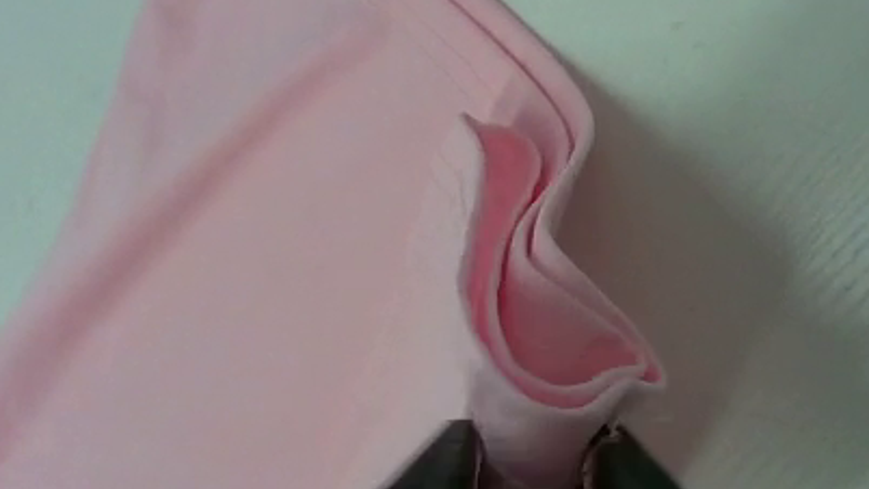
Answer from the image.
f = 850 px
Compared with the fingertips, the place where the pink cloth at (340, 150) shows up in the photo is higher.
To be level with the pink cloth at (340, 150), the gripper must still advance 128 millimetres.
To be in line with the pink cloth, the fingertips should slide 57 millimetres to the left.
